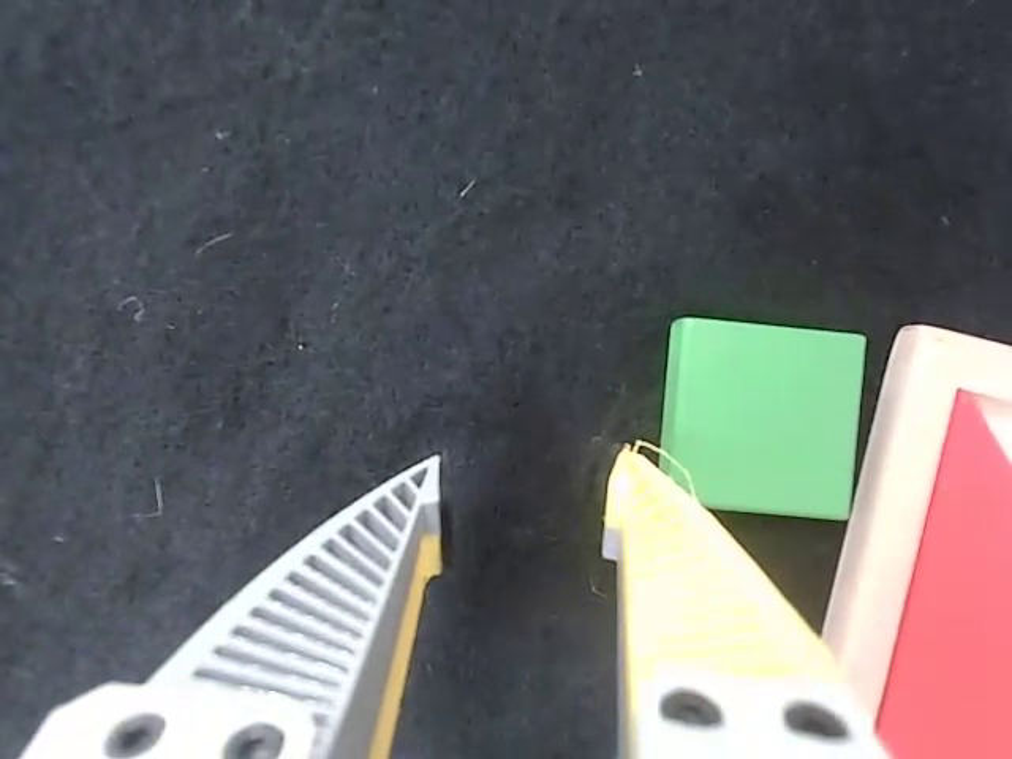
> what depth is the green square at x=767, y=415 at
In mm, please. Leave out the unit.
132
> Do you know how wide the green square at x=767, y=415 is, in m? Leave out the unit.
0.035
